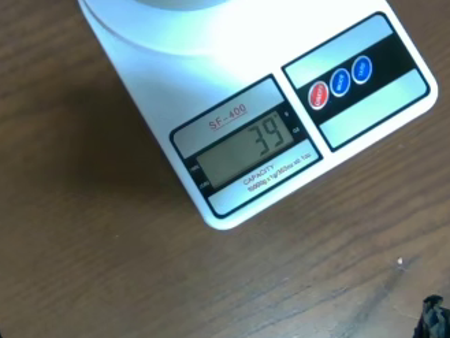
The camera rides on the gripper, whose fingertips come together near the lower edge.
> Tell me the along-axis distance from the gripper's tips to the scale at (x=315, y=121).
Around 0.163 metres
